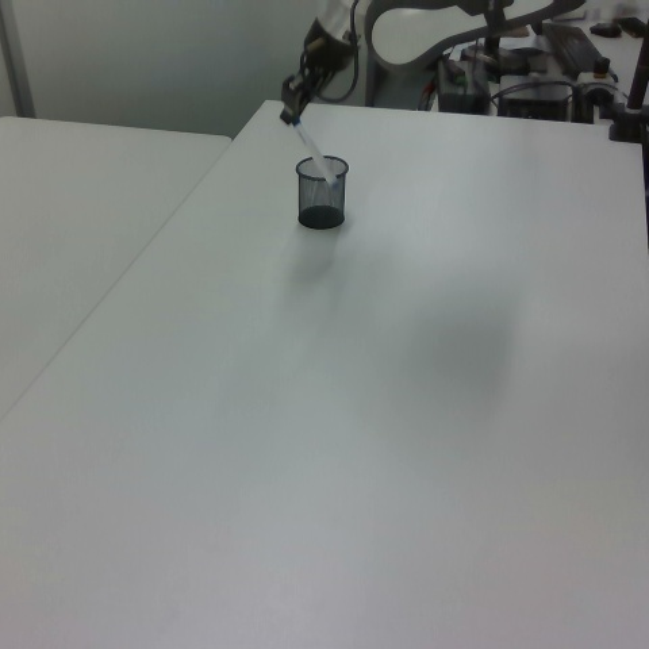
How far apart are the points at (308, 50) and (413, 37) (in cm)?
22.3
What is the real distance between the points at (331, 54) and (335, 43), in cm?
1.6
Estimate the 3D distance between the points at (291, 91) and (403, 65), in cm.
22.0
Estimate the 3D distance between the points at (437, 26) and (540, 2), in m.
0.11
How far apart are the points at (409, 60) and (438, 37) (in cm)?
4.4
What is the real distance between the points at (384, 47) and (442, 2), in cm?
8.4
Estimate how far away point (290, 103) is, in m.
1.23
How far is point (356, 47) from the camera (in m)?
1.15
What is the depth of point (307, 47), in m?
1.17
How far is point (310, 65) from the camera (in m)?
1.17
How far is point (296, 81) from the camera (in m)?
1.18
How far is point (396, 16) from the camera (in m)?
0.97
